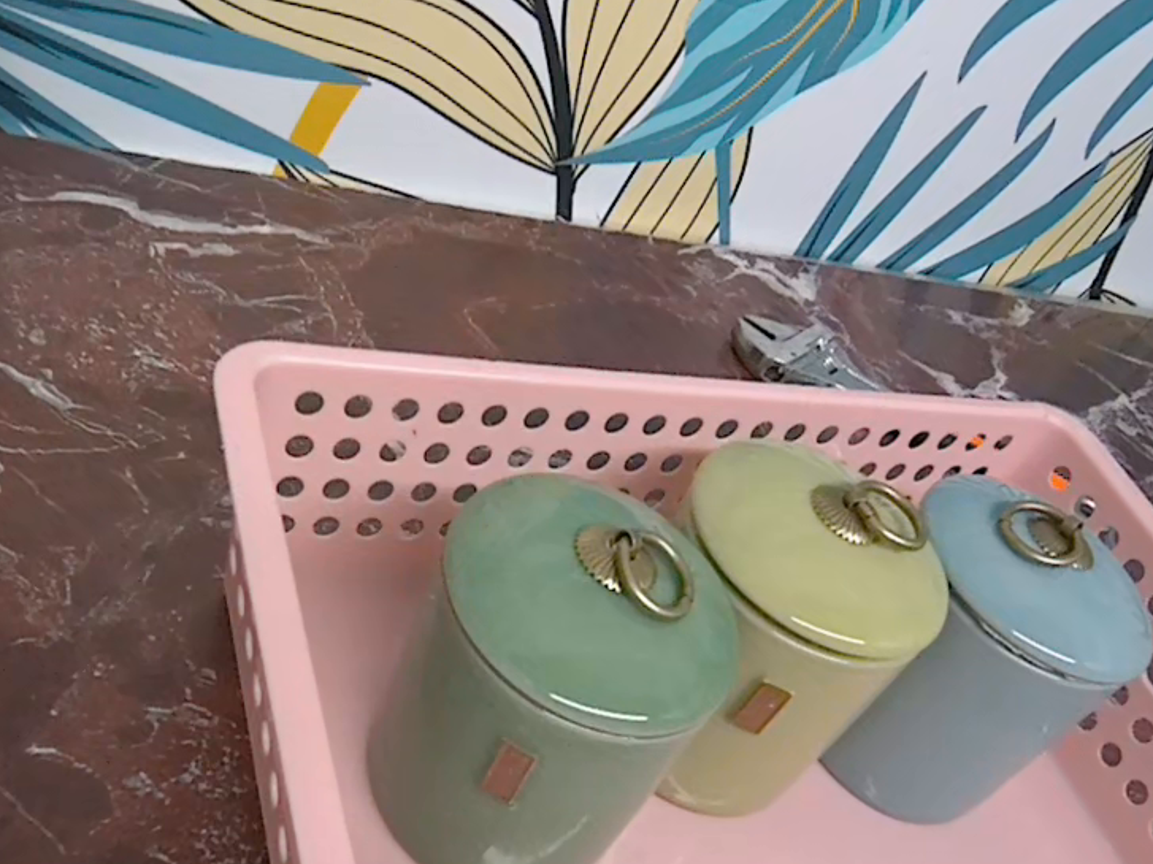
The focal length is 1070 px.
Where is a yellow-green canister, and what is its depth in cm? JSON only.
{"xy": [809, 539], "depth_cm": 29.7}
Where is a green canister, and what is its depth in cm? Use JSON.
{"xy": [576, 652], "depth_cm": 24.9}
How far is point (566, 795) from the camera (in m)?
0.265
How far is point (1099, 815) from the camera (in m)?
0.397
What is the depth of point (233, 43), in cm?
49.2
